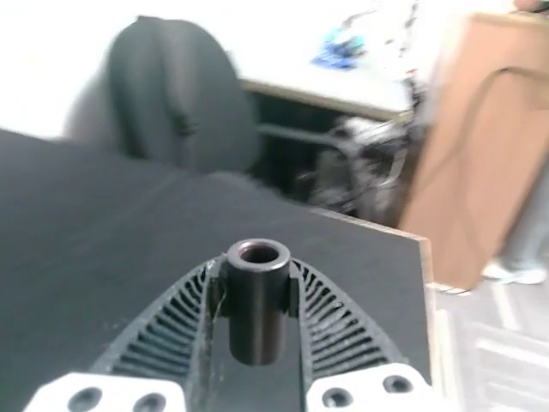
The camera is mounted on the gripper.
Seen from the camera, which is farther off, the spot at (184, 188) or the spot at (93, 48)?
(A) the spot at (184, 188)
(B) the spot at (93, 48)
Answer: B
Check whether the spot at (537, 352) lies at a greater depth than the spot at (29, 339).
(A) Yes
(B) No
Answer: A
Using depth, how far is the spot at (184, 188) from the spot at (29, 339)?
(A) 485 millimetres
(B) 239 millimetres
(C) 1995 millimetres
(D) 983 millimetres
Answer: B
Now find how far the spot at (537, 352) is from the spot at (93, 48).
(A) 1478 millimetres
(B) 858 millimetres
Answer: A
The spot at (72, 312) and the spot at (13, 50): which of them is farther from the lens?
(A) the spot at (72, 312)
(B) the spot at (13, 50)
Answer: B
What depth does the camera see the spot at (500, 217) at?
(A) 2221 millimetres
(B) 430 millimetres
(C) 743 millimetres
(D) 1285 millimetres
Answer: D
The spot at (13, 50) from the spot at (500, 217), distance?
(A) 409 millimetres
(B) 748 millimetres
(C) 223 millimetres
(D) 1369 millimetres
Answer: D
